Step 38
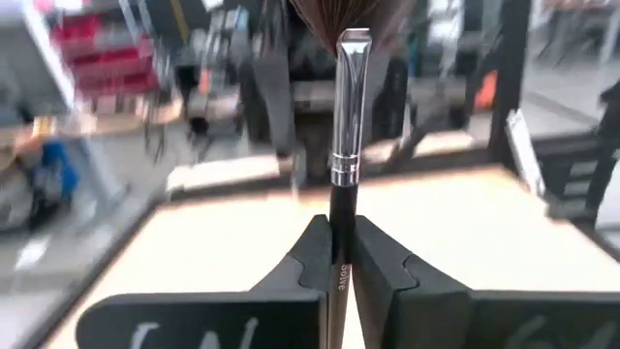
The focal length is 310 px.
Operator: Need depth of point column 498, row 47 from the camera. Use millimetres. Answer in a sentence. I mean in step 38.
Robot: It's about 539 mm away.
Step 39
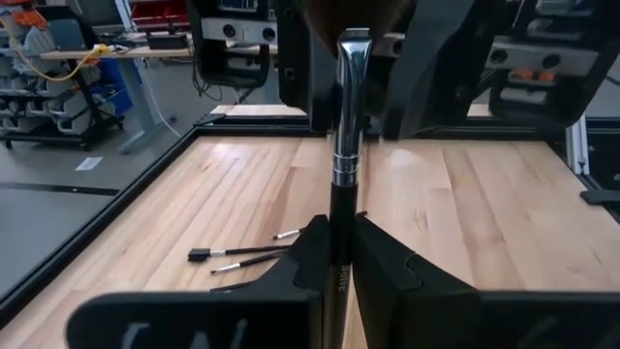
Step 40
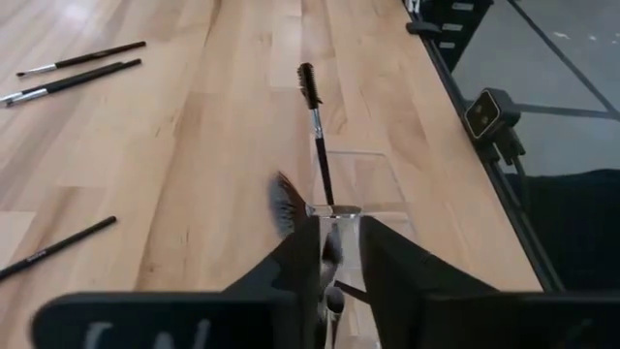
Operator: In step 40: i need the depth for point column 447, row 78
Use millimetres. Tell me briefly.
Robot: Roughly 458 mm from the viewpoint.
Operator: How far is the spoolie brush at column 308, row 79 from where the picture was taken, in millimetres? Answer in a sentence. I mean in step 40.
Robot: Its depth is about 207 mm.
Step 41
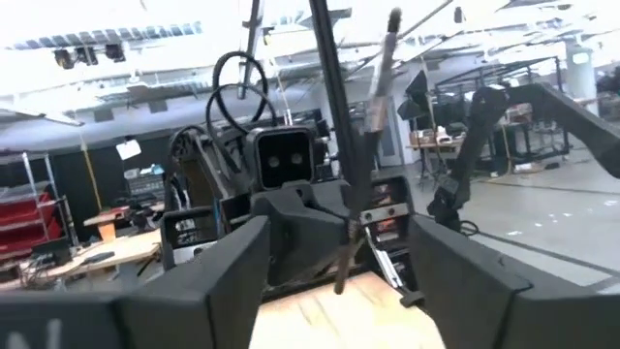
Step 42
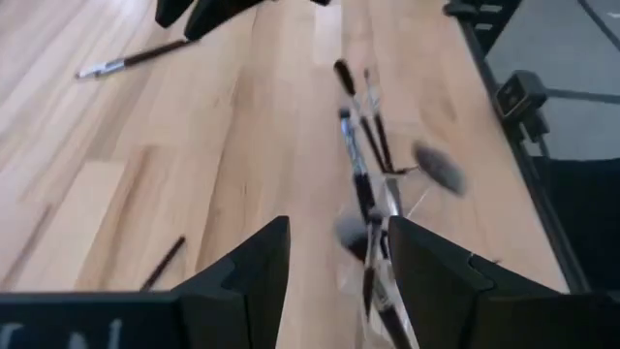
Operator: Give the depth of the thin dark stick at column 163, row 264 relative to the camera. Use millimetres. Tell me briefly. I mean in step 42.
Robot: Somewhere near 267 mm.
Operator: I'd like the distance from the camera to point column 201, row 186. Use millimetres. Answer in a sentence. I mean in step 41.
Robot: The camera is 391 mm from point column 201, row 186.
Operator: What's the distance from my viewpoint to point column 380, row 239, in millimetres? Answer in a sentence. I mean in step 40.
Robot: That's 84 mm.
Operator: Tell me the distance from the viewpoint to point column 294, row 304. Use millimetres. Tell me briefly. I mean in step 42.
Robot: Roughly 259 mm.
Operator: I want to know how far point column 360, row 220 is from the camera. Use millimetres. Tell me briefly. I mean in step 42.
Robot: About 306 mm.
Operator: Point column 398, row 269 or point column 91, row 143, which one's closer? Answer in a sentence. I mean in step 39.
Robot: It looks like point column 398, row 269 is nearer.
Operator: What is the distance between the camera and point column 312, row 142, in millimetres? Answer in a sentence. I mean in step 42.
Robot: It's roughly 356 mm from the lens.
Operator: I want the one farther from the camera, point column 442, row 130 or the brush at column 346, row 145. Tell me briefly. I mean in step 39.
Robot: Point column 442, row 130, by depth.
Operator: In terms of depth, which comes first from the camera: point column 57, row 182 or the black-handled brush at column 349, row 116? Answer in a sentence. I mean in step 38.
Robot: It's the black-handled brush at column 349, row 116.
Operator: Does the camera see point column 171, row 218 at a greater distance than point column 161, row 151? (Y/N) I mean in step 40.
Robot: N.
